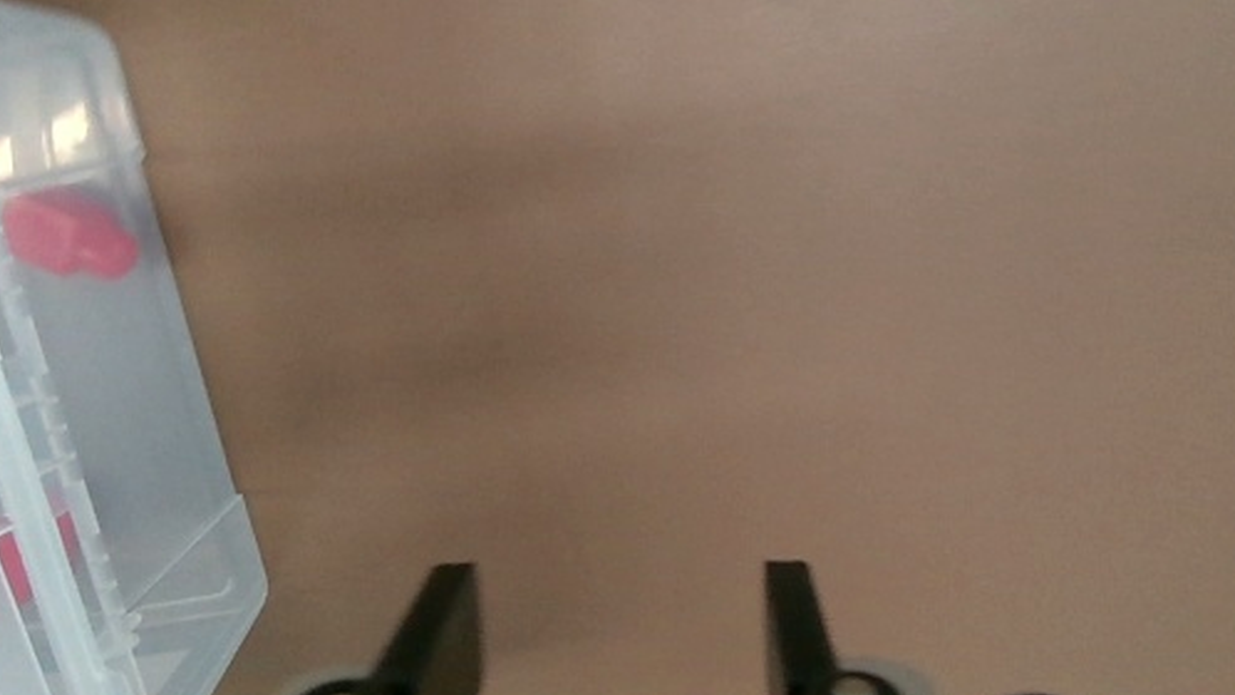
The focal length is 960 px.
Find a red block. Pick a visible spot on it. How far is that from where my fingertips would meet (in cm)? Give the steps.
Where the fingertips would meet: at (620, 609), depth ≈ 16.4 cm
Red block: at (70, 239), depth ≈ 45.0 cm
Ahead = object depth - fingertip depth = 45.0 - 16.4 = 28.6 cm
Right of the fingertips ≈ -27.9 cm
Down from the fingertips ≈ -6.9 cm
Straight-line distance = √(ahead² + right² + down²) = √(28.6² + (-27.9)² + (-6.9)²) = 40.5 cm
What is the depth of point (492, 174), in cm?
48.5
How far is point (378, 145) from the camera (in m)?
0.483
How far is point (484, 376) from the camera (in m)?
0.507
